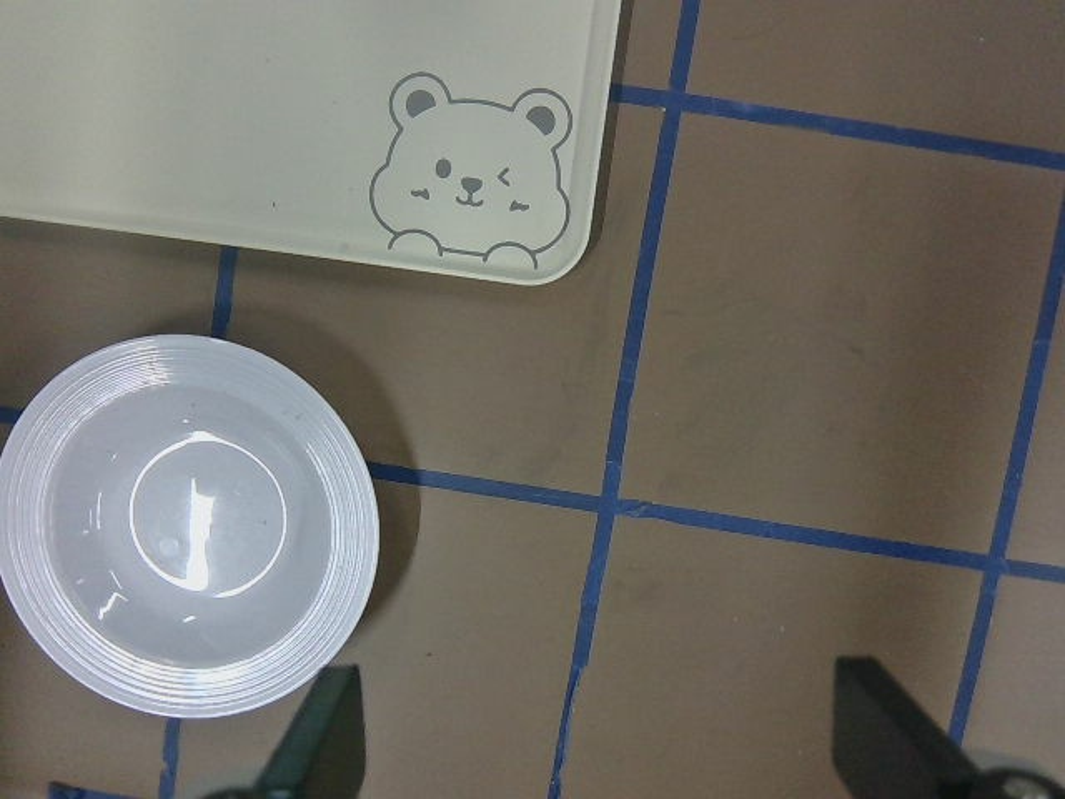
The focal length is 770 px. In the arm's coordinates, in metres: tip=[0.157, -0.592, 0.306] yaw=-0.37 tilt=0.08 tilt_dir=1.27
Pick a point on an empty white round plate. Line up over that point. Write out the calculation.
Empty white round plate: pixel (182, 525)
Where the gripper would land: (563, 483)
Gap right in the picture ~ -0.228 m
Gap up in the picture ~ -0.020 m
Picture right, in the arm's axes = (cos(yaw), sin(yaw)) = (cos(-0.37), sin(-0.37)) = (0.932, -0.362)
Picture up, in the arm's axes = (-sin(yaw), cos(yaw)) = (0.362, 0.932)
Move = gap right * picture right + gap up * picture up = -0.228 * (0.932, -0.362) + (-0.020) * (0.362, 0.932) = (-0.220, 0.064) m
Goal = tip + move = (0.157, -0.592) + (-0.220, 0.064) = (-0.063, -0.528) m
Length of the move = sqrt((-0.220)**2 + 0.064**2) = 0.229 m
Lined up already (within 0.02 m)? 0.229 >= 0.02, so no
